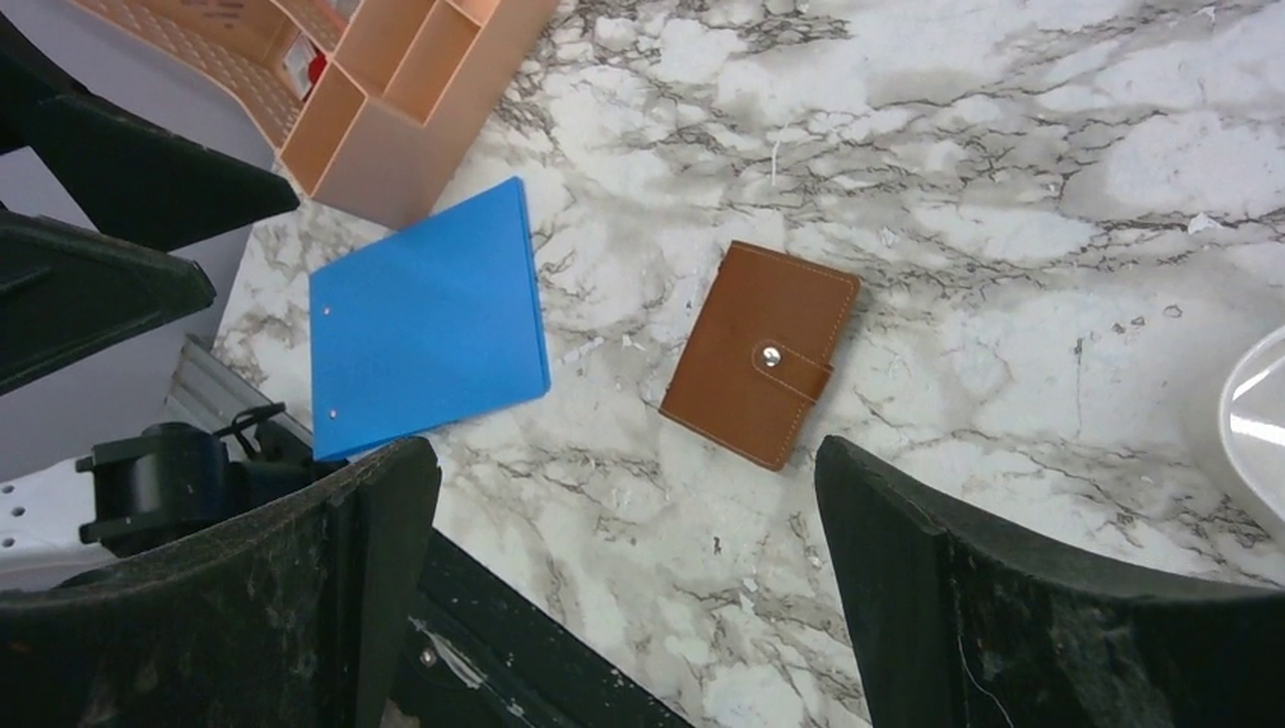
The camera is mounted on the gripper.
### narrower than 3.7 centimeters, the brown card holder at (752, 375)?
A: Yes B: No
B

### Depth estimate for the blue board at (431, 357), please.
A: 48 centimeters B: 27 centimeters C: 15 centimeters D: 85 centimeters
A

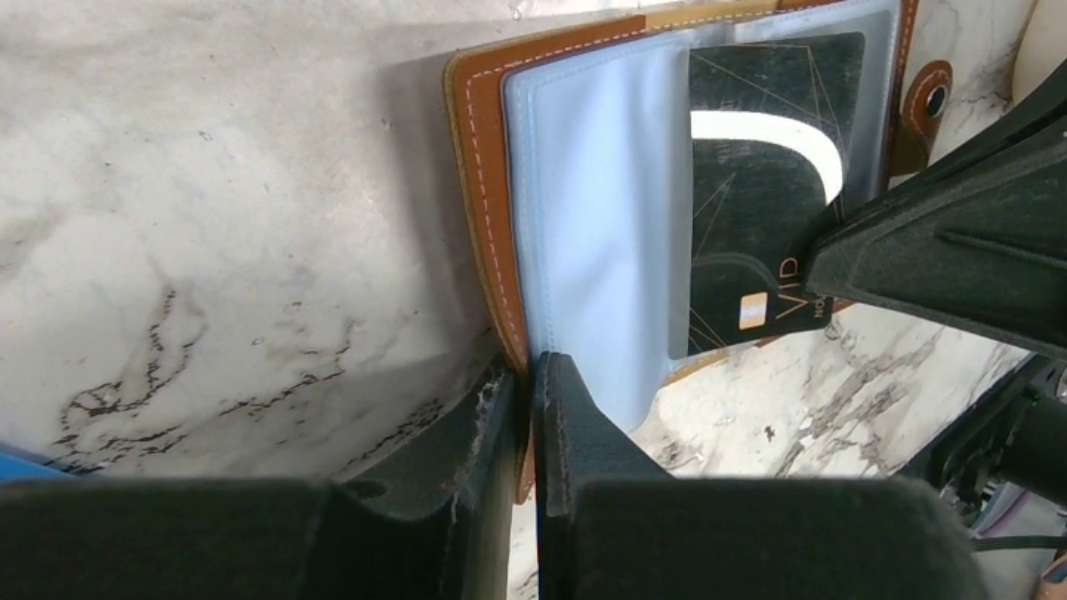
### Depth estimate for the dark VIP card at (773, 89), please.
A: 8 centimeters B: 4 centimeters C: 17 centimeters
C

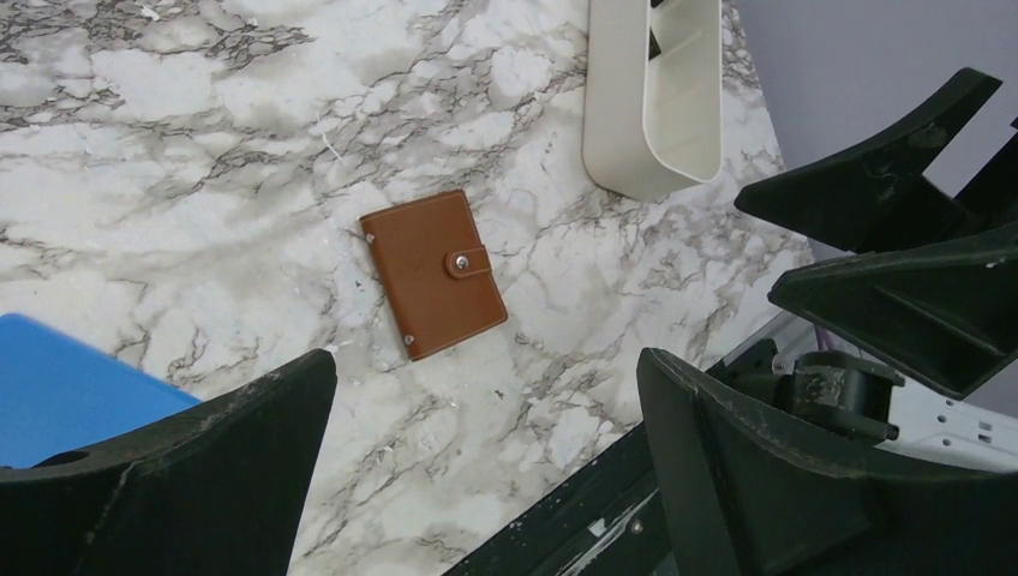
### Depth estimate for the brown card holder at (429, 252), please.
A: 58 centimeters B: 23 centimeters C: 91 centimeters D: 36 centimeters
D

